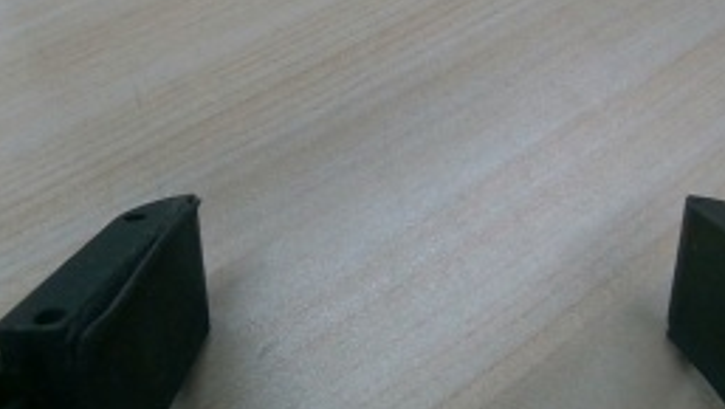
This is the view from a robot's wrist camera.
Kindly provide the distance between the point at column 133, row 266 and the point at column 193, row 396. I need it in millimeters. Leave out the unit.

37

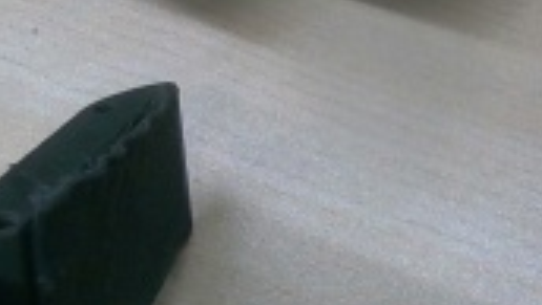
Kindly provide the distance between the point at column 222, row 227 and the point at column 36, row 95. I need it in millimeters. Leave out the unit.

42

